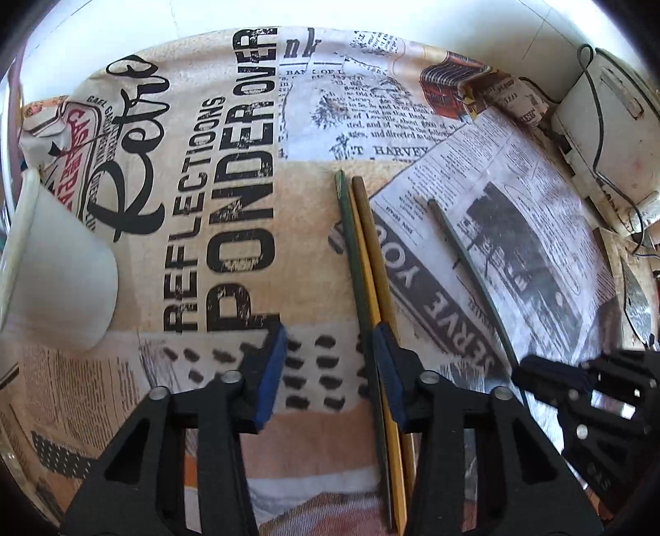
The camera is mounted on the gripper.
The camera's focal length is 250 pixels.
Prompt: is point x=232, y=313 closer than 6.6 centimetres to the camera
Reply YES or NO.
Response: NO

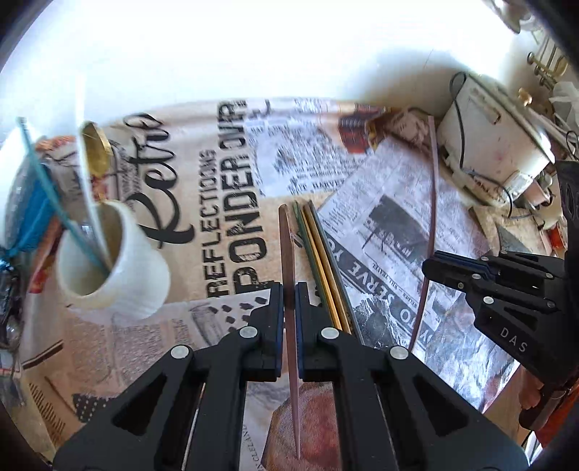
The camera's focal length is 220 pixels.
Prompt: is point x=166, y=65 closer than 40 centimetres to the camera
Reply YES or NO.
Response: YES

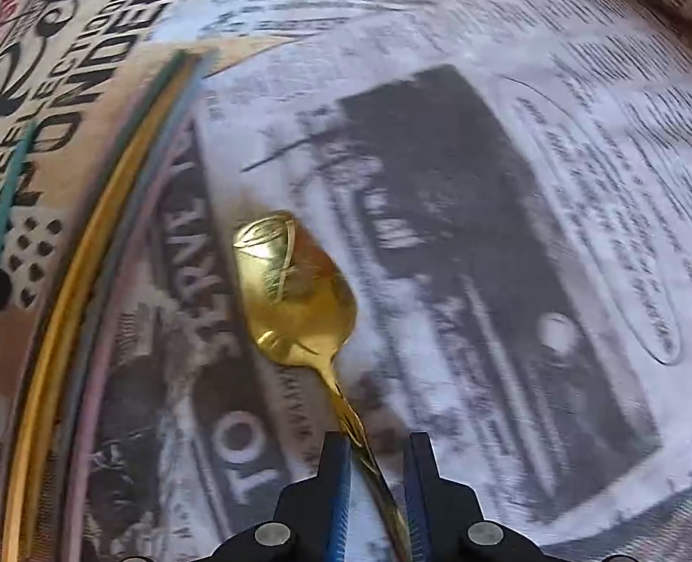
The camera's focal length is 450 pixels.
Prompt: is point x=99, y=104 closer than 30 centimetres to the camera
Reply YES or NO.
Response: YES

